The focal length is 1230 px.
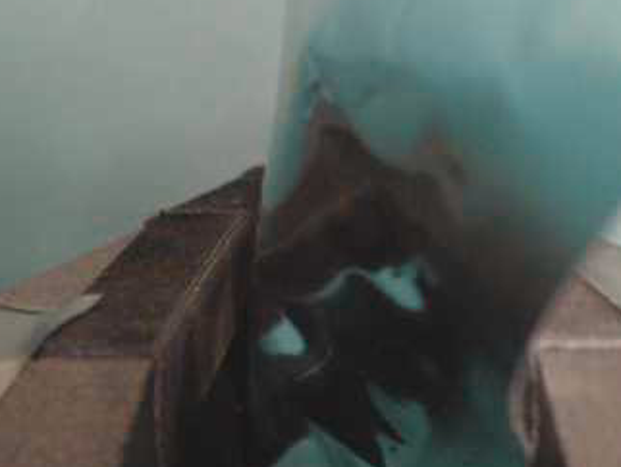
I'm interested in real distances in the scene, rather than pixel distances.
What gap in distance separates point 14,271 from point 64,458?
8.8 centimetres

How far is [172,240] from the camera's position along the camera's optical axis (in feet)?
0.375

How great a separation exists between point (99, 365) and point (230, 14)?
10.5cm

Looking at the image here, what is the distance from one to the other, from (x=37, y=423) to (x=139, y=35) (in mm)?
108

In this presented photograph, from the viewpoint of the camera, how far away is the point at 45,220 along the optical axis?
16.5 cm

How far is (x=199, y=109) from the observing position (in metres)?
0.175

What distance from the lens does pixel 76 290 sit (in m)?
0.102

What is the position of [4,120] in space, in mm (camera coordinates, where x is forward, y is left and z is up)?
(171, 42, 16)

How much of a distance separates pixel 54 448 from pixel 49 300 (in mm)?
23

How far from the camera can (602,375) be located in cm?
8.3

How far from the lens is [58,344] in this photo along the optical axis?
0.294 ft

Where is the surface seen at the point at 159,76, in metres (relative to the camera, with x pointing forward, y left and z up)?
(0.176, 0.022, 0.023)

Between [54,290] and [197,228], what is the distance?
20mm

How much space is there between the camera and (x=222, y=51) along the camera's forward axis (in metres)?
0.179

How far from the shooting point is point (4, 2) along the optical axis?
0.180 m

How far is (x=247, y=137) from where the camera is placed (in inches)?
6.80

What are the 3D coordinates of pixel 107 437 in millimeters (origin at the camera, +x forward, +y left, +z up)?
(79, 13, -13)

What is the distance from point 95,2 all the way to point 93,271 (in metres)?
0.085
